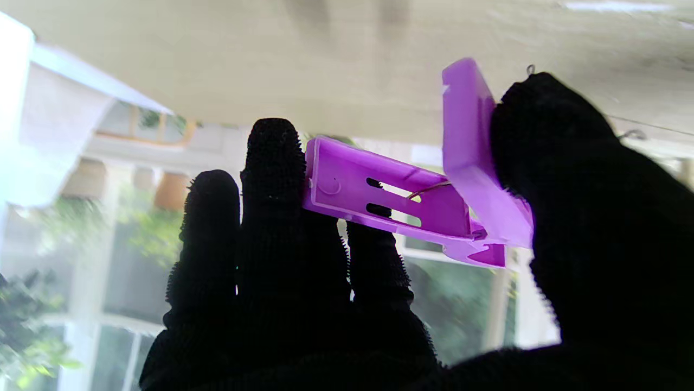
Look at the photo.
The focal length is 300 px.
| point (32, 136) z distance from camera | 573 millimeters |
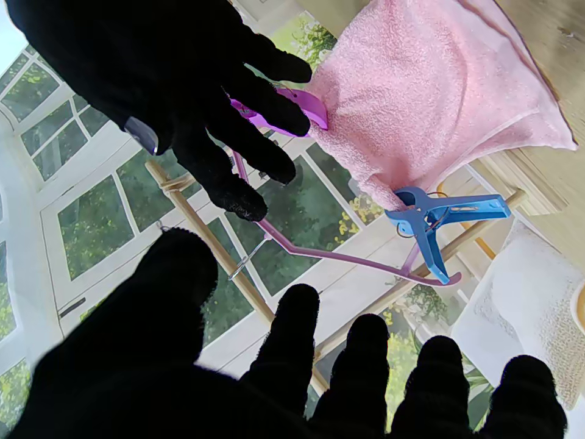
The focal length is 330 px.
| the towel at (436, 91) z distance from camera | 366 millimeters |
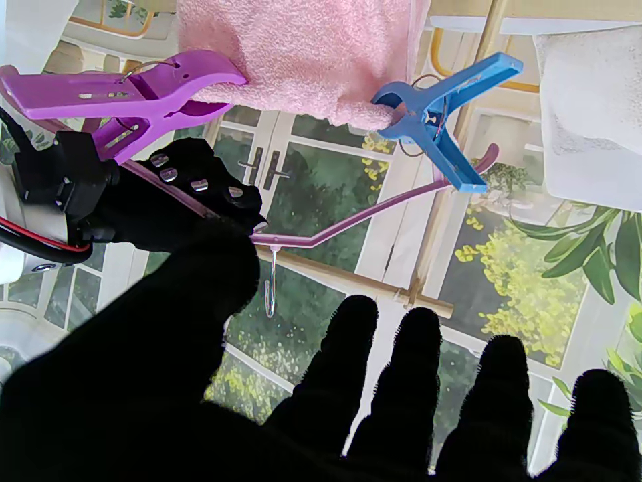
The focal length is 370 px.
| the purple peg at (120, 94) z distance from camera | 249 millimeters |
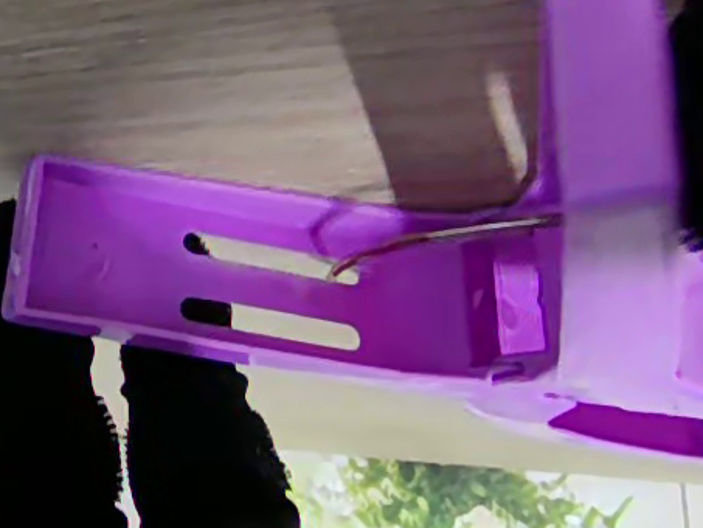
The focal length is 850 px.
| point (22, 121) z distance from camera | 122 millimeters |
